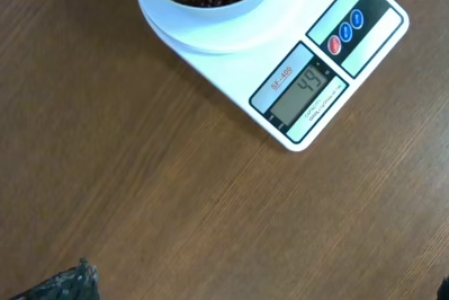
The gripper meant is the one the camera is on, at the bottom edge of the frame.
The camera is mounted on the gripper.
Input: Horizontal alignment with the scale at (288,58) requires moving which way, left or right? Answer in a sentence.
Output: With respect to the fingers, the scale at (288,58) is located on the right.
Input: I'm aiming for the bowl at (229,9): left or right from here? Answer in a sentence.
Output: To line up with the bowl at (229,9), the gripper must shift left.
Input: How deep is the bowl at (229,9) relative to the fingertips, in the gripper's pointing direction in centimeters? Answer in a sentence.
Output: Looking down the gripper's axis, the fingertips are behind the bowl at (229,9) by 20.2 centimetres.
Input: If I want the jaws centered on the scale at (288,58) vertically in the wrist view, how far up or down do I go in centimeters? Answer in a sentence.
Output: In the eye-in-hand camera, the up/down gap between the gripper's aim and the scale at (288,58) is 1.6 centimetres up.
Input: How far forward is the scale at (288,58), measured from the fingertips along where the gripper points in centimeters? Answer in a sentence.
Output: Measured along the approach axis, the fingertips are short of the scale at (288,58) by 23.8 centimetres.
